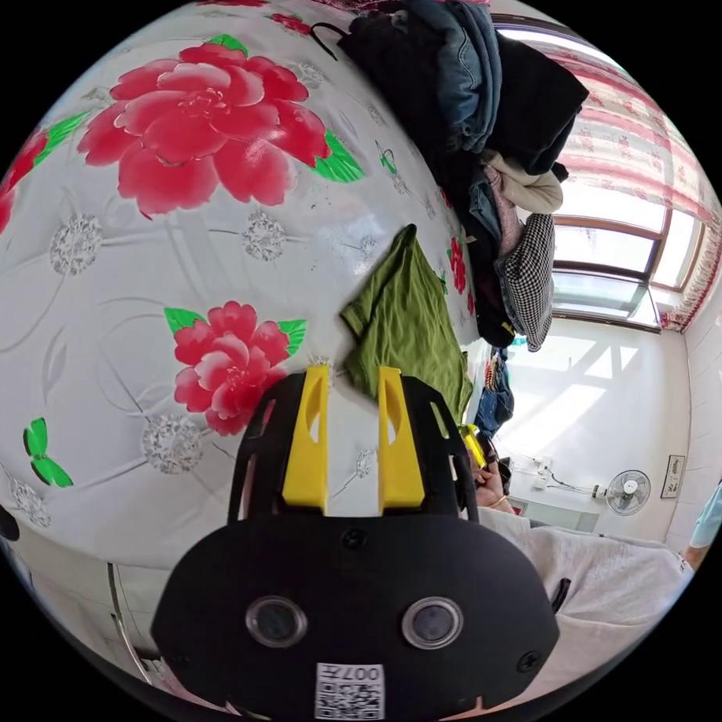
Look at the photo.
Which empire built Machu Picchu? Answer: The Inca Empire built Machu Picchu.
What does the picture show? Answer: A black and yellow gripper reaches toward a green garment on a flowered tablecloth, with a pile of clothes nearby and a bright room behind.
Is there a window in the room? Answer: Yes, there is.
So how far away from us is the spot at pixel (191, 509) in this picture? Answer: 9.2 cm
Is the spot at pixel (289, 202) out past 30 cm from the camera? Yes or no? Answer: no
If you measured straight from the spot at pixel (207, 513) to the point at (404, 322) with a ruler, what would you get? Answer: 27.8 cm
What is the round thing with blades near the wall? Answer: An electric fan.
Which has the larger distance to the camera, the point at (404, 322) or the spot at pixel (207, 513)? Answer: the point at (404, 322)
